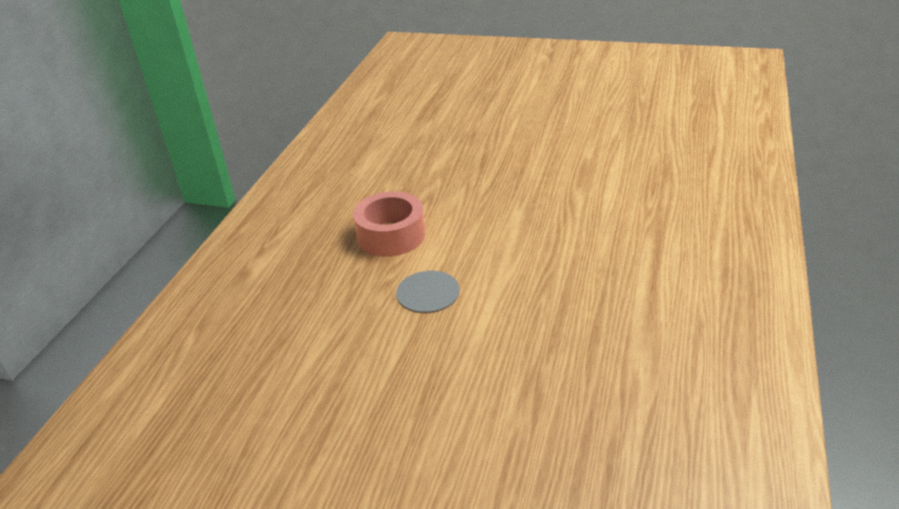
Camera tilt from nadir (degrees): 53
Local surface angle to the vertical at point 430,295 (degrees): 90
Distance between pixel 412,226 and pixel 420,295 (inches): 4.9
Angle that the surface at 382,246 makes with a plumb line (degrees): 0
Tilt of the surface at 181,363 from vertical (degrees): 90
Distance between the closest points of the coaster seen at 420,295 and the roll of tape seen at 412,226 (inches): 2.3
